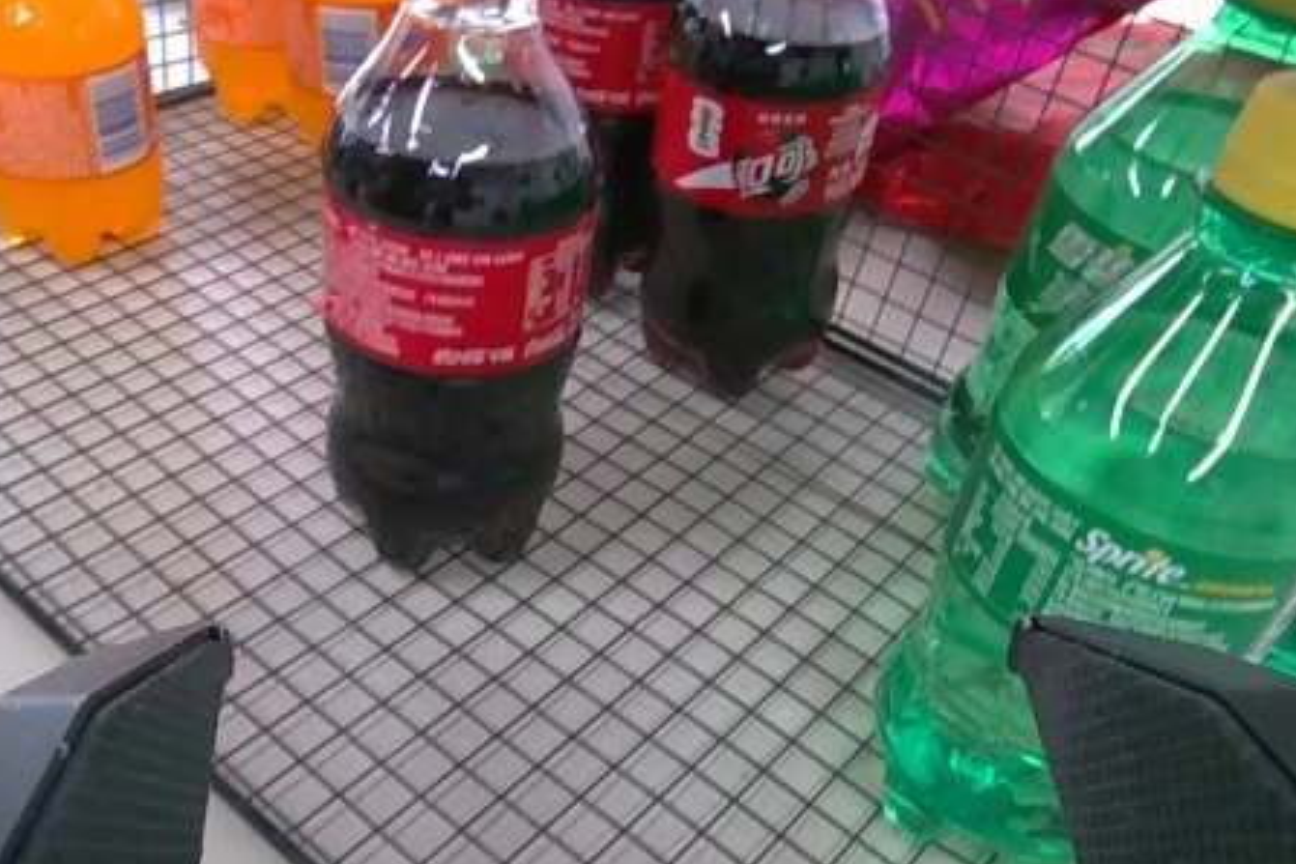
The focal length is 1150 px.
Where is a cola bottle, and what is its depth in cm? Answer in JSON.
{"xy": [778, 59], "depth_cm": 29.6}
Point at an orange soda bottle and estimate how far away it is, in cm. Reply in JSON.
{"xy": [39, 4], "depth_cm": 33.7}
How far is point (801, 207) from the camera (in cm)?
32.2
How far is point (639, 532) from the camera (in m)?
0.34
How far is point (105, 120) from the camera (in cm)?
36.7
